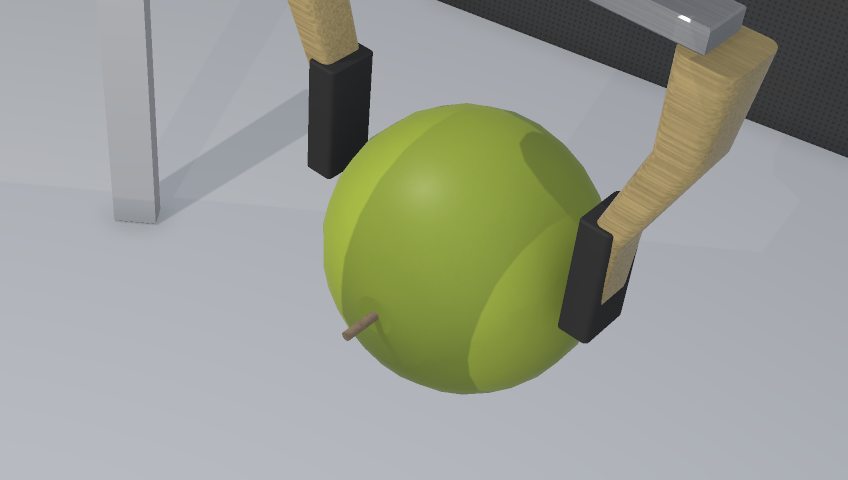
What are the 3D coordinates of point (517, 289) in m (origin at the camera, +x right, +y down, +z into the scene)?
(0.022, 0.012, 0.293)

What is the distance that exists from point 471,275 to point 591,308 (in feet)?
0.09

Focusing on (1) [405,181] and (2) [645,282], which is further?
(2) [645,282]

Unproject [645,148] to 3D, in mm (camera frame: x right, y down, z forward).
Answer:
(386, -159, 2189)

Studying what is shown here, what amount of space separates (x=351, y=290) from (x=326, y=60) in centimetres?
5.7

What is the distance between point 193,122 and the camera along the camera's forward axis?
2.12 metres

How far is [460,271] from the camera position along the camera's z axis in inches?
11.47

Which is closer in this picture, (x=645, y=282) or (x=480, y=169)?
(x=480, y=169)

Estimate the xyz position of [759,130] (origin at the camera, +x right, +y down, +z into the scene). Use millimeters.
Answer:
(605, -197, 2267)

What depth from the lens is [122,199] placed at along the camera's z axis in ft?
6.16

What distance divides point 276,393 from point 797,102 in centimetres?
111.1

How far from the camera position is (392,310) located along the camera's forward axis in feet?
0.99

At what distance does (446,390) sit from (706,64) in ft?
0.40

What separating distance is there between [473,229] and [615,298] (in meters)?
0.04

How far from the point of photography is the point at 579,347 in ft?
5.89

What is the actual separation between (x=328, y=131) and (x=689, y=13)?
116 mm

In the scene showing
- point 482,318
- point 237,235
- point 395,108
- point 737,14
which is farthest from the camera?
point 395,108

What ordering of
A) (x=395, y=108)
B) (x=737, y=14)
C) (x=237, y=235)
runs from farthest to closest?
(x=395, y=108) → (x=237, y=235) → (x=737, y=14)

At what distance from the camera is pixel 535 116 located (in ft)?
7.32

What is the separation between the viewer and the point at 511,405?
5.564 feet

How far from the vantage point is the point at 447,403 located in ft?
5.54

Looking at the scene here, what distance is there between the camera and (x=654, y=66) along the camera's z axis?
233.4 cm
